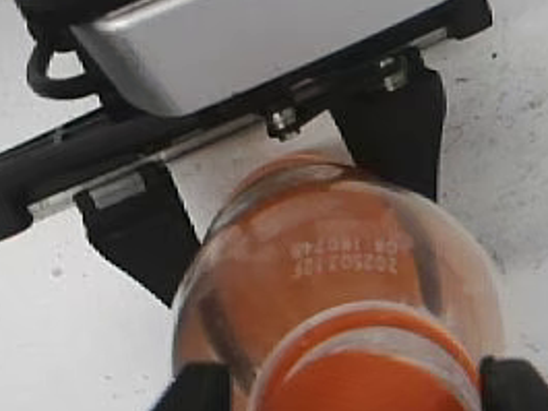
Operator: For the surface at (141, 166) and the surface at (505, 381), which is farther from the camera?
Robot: That would be the surface at (141, 166).
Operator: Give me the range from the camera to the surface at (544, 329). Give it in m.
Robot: 0.347 meters, roughly.
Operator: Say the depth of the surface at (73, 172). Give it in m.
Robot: Depth: 0.258 meters.
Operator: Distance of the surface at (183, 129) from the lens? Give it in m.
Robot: 0.252 meters.
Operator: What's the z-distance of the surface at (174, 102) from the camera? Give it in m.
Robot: It's roughly 0.184 meters from the lens.
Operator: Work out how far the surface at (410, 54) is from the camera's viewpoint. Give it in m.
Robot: Roughly 0.264 meters.
